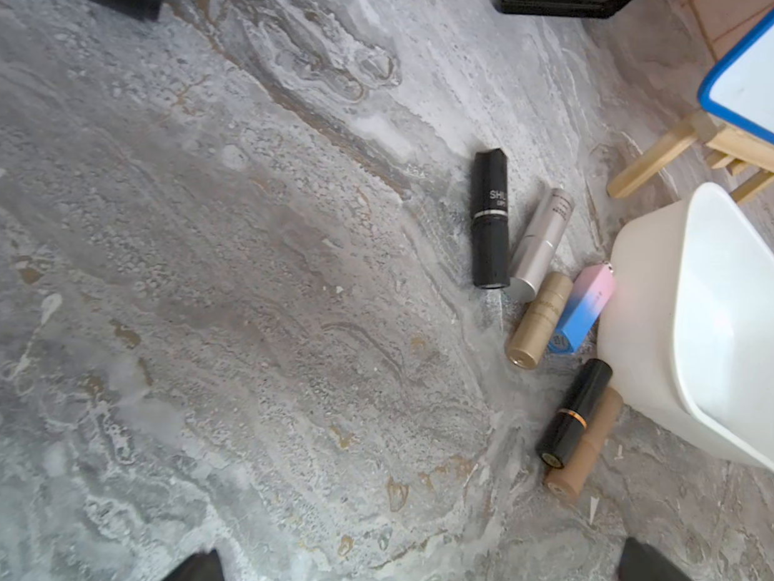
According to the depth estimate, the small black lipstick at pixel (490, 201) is 9.5 inches from the camera.
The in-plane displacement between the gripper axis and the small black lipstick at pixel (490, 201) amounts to 1.6 inches right and 1.5 inches up.
